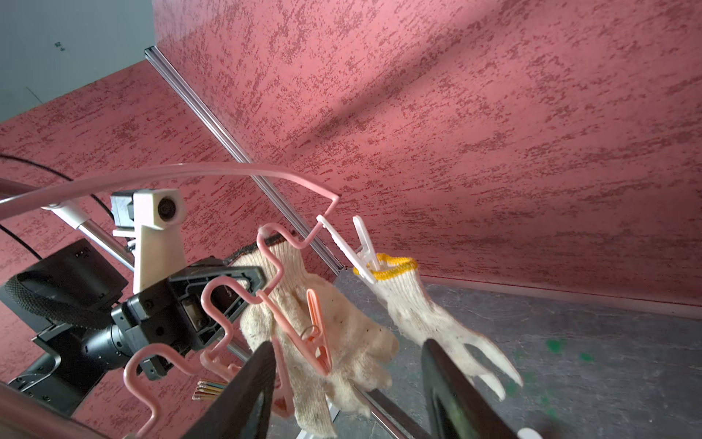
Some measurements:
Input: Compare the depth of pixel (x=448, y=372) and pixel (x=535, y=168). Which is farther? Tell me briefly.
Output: pixel (x=535, y=168)
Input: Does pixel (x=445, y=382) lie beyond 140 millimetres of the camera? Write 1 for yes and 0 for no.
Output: 0
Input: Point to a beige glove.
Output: (x=300, y=300)
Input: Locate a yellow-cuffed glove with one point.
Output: (x=418, y=315)
